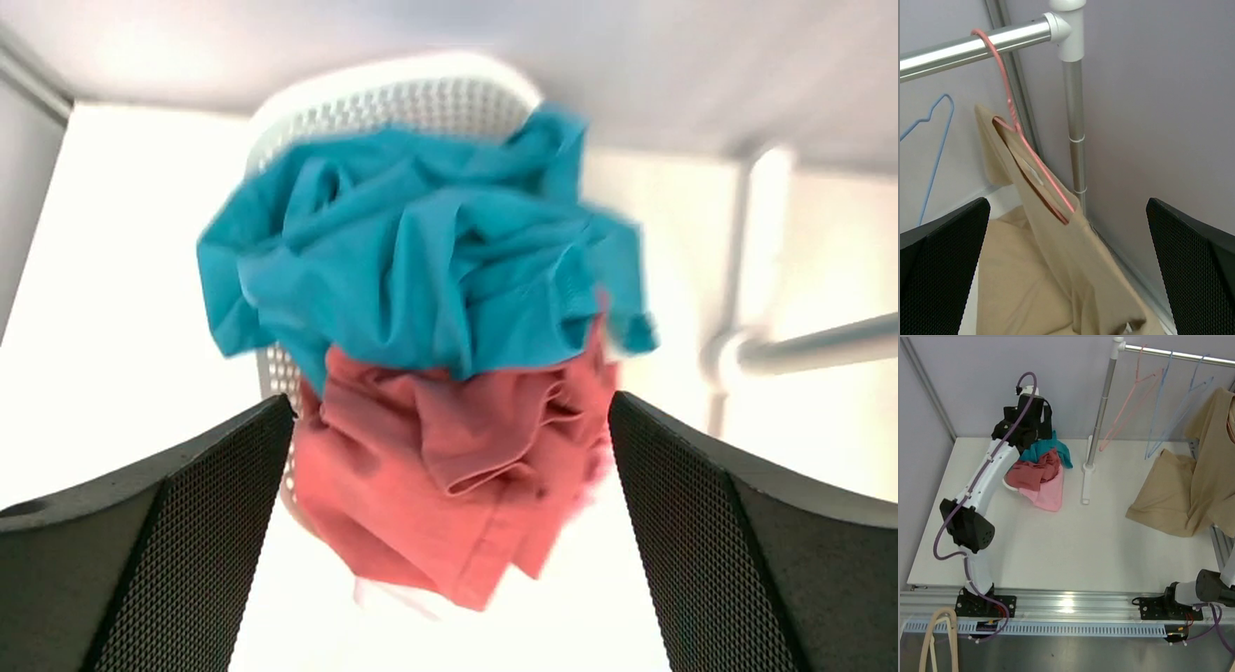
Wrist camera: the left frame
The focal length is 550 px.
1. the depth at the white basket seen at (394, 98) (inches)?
17.1
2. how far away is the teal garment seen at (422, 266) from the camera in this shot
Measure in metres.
0.313
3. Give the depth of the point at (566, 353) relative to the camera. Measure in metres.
0.289
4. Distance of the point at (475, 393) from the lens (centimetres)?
33.8
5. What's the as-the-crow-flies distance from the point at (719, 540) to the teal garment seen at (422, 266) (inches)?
9.6
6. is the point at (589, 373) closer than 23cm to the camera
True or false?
False
